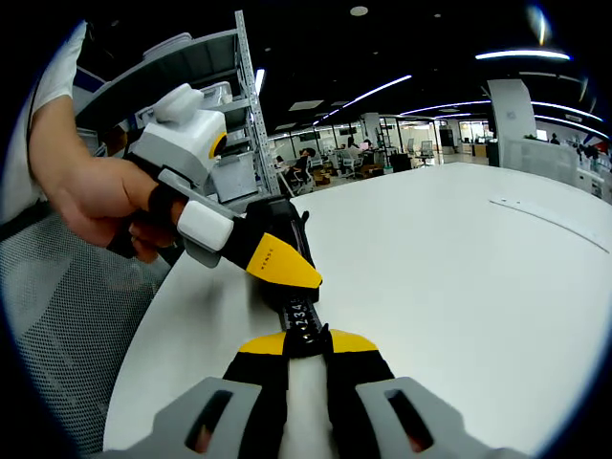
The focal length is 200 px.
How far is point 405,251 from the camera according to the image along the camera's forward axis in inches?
7.87

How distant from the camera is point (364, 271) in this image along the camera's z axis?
0.614 ft

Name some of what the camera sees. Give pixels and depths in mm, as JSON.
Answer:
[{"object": "blade", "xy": [301, 318], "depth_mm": 125}]

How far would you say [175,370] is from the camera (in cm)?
10.6

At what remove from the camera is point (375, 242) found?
0.24 meters

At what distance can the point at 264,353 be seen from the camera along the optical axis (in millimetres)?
80

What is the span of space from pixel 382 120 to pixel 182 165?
6.22 m

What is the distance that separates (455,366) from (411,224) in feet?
0.70

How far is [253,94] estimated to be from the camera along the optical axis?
81.7 centimetres

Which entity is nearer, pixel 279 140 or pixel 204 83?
pixel 204 83

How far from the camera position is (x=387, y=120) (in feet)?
16.12

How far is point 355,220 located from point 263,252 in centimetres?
22.2

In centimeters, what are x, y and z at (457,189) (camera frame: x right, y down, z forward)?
(33.2, -10.5, 35.8)

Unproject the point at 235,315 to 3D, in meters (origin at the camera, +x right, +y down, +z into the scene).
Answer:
(-0.067, 0.071, 0.165)

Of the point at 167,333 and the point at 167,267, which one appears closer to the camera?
the point at 167,333

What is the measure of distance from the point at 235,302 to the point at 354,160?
479.3 centimetres

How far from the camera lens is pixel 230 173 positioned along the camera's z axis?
109.6 centimetres

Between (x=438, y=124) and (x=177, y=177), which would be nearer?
(x=177, y=177)
